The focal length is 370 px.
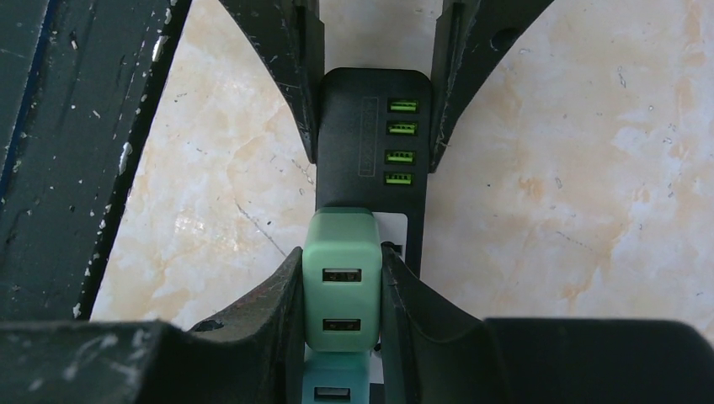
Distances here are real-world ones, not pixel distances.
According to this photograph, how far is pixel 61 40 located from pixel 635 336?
27.2 cm

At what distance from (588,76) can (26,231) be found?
12.74 inches

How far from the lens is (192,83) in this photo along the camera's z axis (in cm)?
20.0

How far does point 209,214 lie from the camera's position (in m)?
0.204

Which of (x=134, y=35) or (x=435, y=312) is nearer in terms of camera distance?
(x=435, y=312)

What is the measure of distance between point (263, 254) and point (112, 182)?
0.096m

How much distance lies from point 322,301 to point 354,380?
31 mm

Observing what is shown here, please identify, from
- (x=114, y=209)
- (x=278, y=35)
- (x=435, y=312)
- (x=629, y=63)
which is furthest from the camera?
(x=114, y=209)

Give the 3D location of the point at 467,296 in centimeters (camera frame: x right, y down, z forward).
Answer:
(6.0, 5.0, 19.9)

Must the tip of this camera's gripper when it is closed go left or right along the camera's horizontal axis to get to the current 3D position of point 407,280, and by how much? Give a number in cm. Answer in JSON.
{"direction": "right", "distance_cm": 1.8}

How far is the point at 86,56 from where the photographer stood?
20.0 cm

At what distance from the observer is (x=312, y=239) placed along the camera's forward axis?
11.7 cm

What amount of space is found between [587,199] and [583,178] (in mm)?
11

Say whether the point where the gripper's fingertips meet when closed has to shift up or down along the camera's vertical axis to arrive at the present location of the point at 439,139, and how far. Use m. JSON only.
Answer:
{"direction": "up", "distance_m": 0.047}

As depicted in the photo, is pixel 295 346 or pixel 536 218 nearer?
pixel 295 346

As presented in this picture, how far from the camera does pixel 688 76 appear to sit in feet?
0.604

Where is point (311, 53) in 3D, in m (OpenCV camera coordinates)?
(-0.017, -0.058, 0.139)

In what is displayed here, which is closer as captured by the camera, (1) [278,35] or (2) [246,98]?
(1) [278,35]

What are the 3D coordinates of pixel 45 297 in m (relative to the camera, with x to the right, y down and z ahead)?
(-0.184, 0.055, 0.211)

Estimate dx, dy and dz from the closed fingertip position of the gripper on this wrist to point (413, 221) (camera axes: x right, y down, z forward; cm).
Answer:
(2.9, -1.3, 1.1)

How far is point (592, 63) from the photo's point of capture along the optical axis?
0.612ft

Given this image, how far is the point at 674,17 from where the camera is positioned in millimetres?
183

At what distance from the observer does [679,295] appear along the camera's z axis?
0.192 metres

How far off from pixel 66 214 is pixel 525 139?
0.260 m

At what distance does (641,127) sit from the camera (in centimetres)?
18.7

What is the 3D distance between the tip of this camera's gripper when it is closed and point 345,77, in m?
0.073

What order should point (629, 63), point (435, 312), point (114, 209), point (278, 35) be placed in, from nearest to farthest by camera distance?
point (435, 312)
point (278, 35)
point (629, 63)
point (114, 209)
